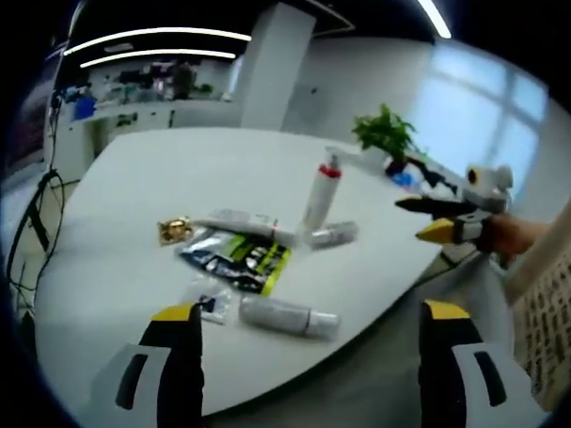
How far off is the point at <209, 310> from whoever took this picture?
Answer: 21.3 cm.
From where the camera is, is the point at <304, 272> the more distant one compared to the point at <318, 118>? Reply YES or NO.
Answer: NO.
distance from the point at <318, 118> to the point at <209, 310>?
Answer: 323.5 cm.
distance camera the point at <223, 318>
Answer: 21.1 cm.
Kindly provide the distance between the point at <341, 307> and the point at <223, 318>.
Answer: 16.5 cm.
